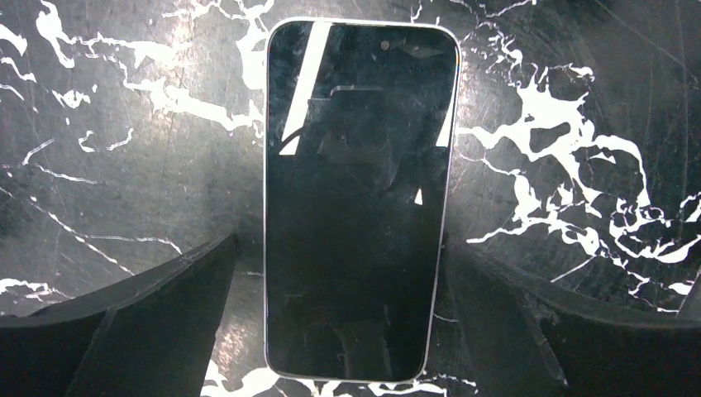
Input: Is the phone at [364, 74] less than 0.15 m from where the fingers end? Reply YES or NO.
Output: YES
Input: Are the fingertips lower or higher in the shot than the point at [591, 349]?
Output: higher
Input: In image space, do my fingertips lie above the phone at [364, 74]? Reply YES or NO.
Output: NO
